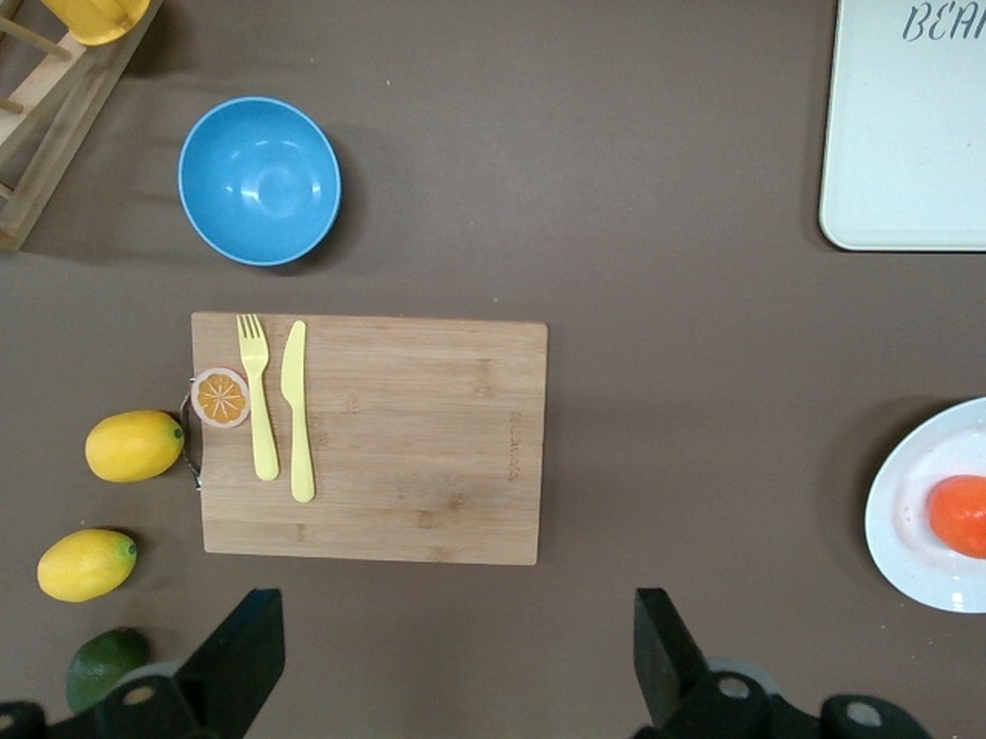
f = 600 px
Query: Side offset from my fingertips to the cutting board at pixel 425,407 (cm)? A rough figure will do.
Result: Looks like 6 centimeters left.
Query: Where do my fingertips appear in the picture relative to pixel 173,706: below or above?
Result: The fingertips appear above pixel 173,706 in the picture.
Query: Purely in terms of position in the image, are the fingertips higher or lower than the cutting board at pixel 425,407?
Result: In the image, the fingertips appear lower than the cutting board at pixel 425,407.
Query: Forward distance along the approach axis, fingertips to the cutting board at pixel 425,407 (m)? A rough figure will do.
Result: About 0.40 meters.
